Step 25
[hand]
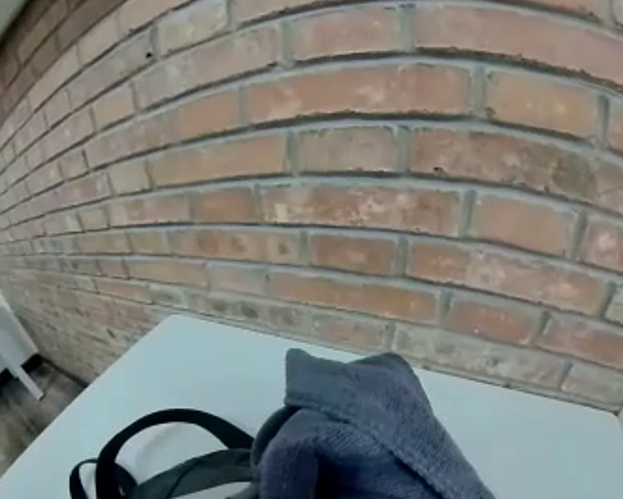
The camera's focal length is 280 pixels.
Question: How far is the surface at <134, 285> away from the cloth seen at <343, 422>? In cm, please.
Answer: 62.4 centimeters

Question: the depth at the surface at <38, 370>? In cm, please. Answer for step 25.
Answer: 140.2 centimeters

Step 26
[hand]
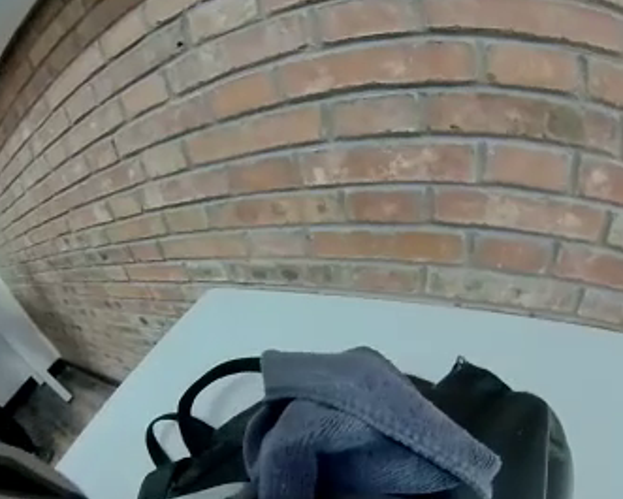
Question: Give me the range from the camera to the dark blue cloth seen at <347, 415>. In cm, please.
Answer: 9.3 centimeters

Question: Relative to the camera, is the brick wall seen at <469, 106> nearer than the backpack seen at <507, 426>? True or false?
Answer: False

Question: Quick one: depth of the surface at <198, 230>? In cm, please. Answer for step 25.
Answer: 43.6 centimeters

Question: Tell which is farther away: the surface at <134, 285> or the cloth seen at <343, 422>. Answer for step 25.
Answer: The surface at <134, 285>

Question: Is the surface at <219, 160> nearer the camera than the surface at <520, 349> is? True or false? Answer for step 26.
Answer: False

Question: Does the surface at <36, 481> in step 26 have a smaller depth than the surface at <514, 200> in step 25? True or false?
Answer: True

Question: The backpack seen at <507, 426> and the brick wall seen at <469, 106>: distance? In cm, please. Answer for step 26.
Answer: 34.1 centimeters

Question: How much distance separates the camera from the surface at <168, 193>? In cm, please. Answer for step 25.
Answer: 43.0 centimeters

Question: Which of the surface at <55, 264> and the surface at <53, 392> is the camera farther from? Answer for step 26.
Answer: The surface at <53, 392>

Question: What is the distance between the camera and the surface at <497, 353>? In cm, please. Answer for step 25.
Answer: 32.0 centimeters

